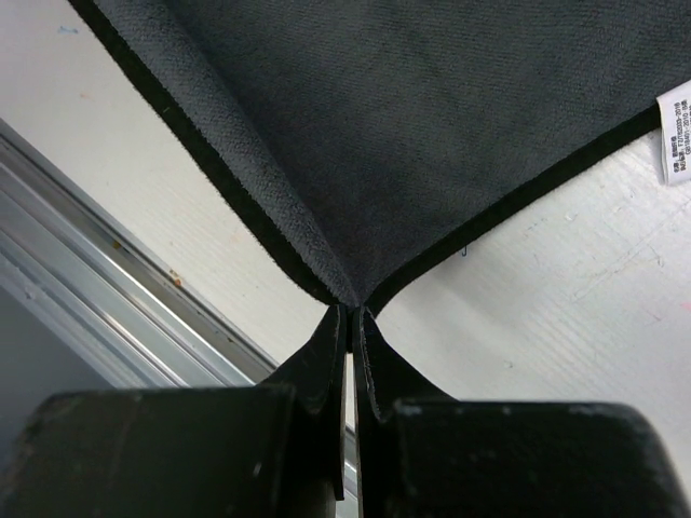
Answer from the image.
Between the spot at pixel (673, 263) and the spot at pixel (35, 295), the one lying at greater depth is the spot at pixel (35, 295).
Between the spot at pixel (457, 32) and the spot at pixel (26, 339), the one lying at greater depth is the spot at pixel (26, 339).
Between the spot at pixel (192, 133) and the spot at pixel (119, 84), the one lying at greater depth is the spot at pixel (119, 84).
